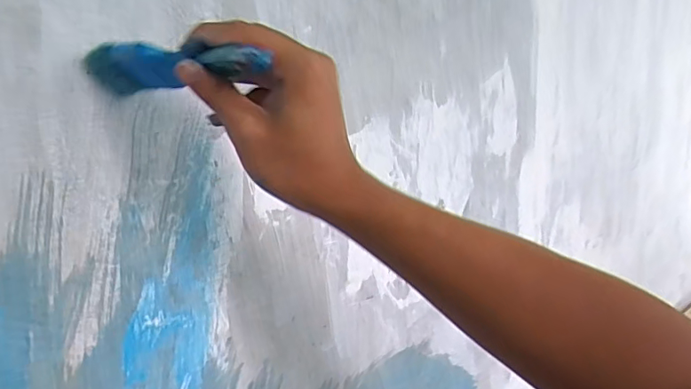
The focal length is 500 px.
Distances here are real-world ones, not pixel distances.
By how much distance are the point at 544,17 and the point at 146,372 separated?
693 mm

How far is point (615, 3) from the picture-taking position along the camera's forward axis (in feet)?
2.863

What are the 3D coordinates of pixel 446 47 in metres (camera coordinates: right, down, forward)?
(0.126, -0.184, 0.627)

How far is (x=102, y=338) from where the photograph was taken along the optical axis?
1.368 feet

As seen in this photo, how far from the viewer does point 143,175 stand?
1.381 ft

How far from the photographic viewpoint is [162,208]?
435 mm

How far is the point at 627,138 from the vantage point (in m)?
0.961

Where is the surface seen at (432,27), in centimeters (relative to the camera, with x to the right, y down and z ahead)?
(10.5, -20.2, 60.7)

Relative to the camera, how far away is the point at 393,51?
57.6cm

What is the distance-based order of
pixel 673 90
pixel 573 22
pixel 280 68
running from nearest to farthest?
pixel 280 68
pixel 573 22
pixel 673 90

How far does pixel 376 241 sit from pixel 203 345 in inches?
9.68

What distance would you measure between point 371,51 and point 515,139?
0.986 ft

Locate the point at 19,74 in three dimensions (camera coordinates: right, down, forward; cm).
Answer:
(-23.1, -8.5, 35.5)

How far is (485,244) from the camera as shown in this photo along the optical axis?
11.94 inches

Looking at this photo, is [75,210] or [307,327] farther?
[307,327]

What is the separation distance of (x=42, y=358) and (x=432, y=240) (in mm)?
317

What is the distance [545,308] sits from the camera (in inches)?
11.18

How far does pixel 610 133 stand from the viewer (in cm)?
90.5

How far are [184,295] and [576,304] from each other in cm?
32.9

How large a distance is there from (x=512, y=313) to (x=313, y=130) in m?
0.158

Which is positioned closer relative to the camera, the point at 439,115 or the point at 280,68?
the point at 280,68

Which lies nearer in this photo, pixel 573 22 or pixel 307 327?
pixel 307 327

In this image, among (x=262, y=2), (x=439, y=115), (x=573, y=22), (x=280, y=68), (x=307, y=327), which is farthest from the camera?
(x=573, y=22)
